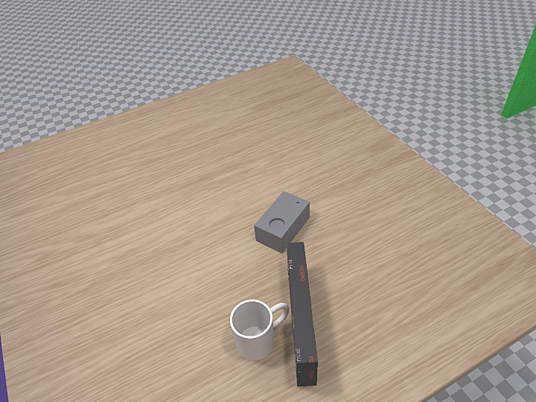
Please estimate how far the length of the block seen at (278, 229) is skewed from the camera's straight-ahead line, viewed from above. Around 37 degrees
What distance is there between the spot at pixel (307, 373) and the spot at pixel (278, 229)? Around 12 in
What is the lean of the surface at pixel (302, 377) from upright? Around 0 degrees
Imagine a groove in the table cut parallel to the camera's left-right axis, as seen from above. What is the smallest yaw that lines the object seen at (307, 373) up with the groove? Around 88 degrees
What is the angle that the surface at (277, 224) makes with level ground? Around 1 degree
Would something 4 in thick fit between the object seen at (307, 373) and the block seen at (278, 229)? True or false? False
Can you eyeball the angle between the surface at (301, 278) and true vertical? Around 90 degrees
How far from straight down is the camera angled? Around 44 degrees
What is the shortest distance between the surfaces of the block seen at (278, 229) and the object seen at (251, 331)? Around 6 in
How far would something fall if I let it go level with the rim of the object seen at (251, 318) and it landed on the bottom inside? Around 3 in
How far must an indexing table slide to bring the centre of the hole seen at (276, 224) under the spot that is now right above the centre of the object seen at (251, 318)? Around 9 in
